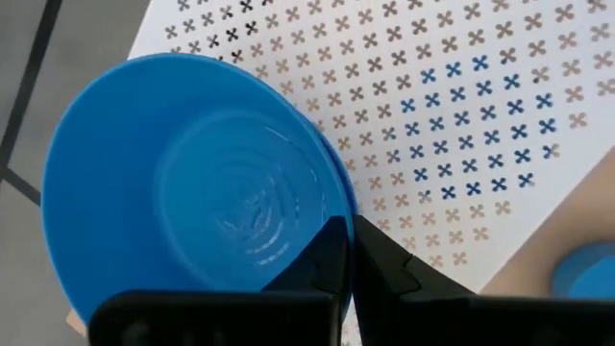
Q1. The point at [534, 65] is how far from the point at [309, 252]?
A: 11.1 in
B: 5.5 in
A1. B

Q2. Camera distance of the point at [441, 245]?
A: 13.5 in
B: 6.3 in
A2. B

Q3. Between the point at [309, 252] and the point at [534, 65], which is further from where the shot was taken?
A: the point at [309, 252]
B: the point at [534, 65]
A3. B

Q4. Estimate depth: the point at [249, 283].
A: 14.1 in
B: 5.6 in
C: 8.9 in
D: 22.3 in
A4. B

Q5. Let me know the depth of the point at [208, 84].
A: 2.8 in
B: 11.7 in
C: 4.5 in
D: 7.2 in
A5. C

Q6. Camera-to-point at [136, 317] range?
A: 1.4 in
B: 2.3 in
A6. A

Q7. Along the viewing direction, how far away is the point at [82, 308]?
A: 12.0 in
B: 7.4 in
C: 19.5 in
D: 4.6 in
A7. D

